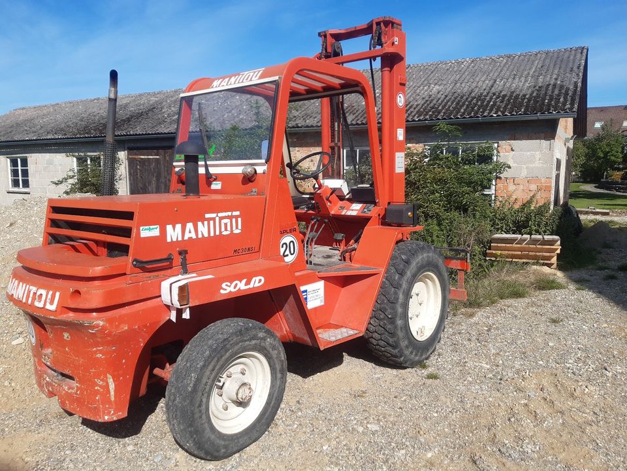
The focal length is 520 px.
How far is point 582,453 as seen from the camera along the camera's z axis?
11.6ft

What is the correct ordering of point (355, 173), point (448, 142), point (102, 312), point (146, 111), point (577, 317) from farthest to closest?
point (146, 111)
point (448, 142)
point (577, 317)
point (355, 173)
point (102, 312)

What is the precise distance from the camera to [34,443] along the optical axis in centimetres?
366

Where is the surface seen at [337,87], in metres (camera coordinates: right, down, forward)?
(0.23, -1.37, 4.80)

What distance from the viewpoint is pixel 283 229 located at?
3.89m

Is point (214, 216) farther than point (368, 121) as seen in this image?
No

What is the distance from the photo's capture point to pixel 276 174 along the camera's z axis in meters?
3.85

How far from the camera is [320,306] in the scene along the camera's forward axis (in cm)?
428

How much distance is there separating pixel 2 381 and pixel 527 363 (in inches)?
192

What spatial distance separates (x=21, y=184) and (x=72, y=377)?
65.7 feet

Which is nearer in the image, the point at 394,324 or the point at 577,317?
the point at 394,324

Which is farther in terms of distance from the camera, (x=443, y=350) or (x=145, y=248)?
(x=443, y=350)

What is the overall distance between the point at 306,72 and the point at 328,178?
1264 mm

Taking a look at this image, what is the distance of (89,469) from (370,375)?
8.04 feet

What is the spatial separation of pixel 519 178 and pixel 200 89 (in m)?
8.84

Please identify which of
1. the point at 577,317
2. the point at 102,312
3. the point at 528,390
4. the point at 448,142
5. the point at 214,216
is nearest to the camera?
the point at 102,312

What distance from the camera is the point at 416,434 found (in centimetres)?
379

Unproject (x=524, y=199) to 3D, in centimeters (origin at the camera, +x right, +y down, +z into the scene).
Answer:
(460, -79, 1130)

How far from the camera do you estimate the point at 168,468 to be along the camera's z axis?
334cm

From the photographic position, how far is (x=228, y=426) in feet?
11.3

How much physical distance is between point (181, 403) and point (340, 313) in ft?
5.91

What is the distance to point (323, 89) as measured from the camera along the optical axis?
489cm

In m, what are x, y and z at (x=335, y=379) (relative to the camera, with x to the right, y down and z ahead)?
(0.20, 1.30, 4.68)
